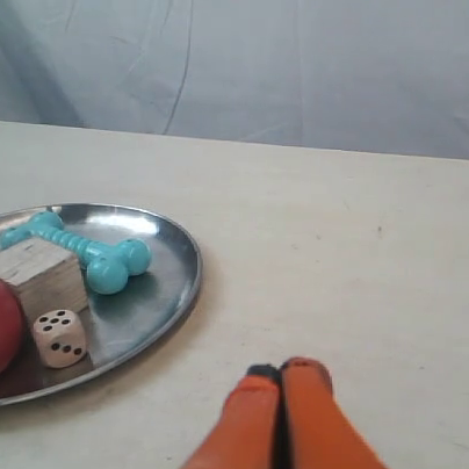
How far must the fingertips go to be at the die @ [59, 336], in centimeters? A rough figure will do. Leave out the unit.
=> 30
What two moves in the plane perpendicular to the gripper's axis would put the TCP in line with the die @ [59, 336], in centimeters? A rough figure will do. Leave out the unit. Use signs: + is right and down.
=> (-14, 11)
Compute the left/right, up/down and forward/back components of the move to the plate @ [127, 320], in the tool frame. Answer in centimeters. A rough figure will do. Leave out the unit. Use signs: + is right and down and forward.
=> (-11, 12, 28)
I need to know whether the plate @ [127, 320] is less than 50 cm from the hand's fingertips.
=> yes
